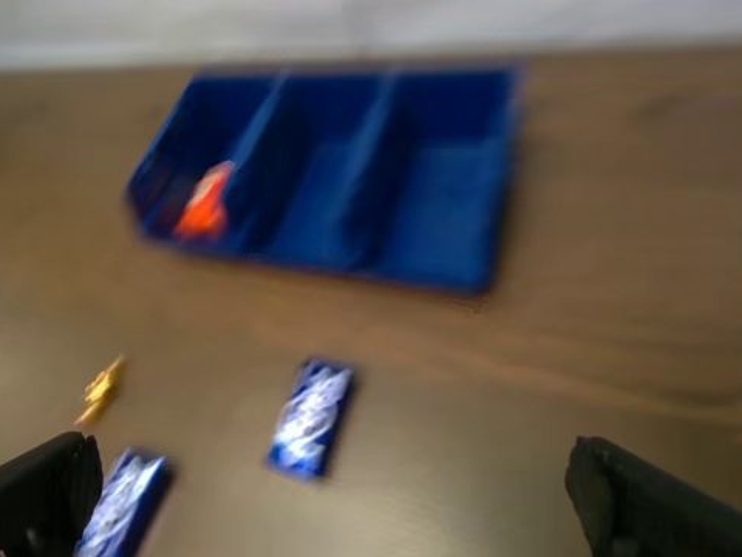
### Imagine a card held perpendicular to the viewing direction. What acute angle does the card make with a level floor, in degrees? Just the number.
34

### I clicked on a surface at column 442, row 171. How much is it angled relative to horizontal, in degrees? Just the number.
1

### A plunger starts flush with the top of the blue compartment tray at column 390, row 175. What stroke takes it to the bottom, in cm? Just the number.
8

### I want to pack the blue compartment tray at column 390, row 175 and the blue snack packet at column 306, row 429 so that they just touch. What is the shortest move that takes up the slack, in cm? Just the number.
7

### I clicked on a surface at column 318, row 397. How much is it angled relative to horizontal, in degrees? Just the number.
1

